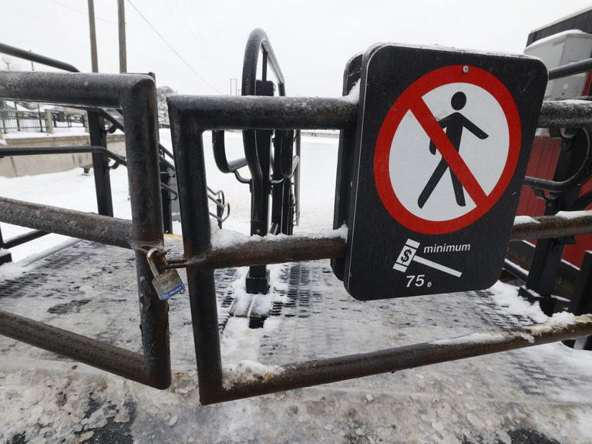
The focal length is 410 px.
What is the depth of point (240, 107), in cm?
57.4
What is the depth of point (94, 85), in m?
0.591
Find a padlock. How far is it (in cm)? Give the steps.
Position in the image: (165, 278)
Edge pixels: (149, 251), (173, 295)
Size in the image = √((173 - 149)² + (295 - 251)²) = 50 px
Actual size ≈ 7.4 cm
Depth = focal length × actual size / size in the image = 410 × 7.4 / 50 = 60.7 cm
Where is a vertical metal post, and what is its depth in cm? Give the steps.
Position in the image: (146, 221)
Edge pixels: (139, 82), (157, 385)
Size in the image = √((157 - 139)² + (385 - 82)²) = 304 px
Actual size ≈ 45.1 cm
Depth = focal length × actual size / size in the image = 410 × 45.1 / 304 = 60.8 cm
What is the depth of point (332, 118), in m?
0.598
